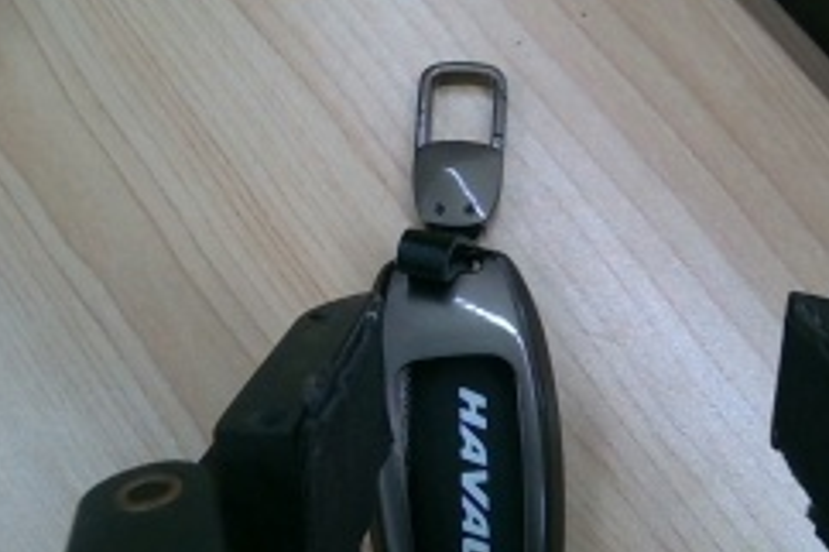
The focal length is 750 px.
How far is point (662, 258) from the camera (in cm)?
17.8
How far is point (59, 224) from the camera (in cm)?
17.5
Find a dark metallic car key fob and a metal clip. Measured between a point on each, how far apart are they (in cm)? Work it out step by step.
Dark metallic car key fob: pixel (467, 526), depth ≈ 14.9 cm
Metal clip: pixel (457, 162), depth ≈ 17.2 cm
Gap in the image plane ≈ 7.7 cm
Depth gap = 17.2 - 14.9 = 2.3 cm
Distance = sqrt(gap in the image plane^2 + depth gap^2) = sqrt(7.7^2 + 2.3^2) = 8.0 cm
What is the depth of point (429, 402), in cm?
15.2
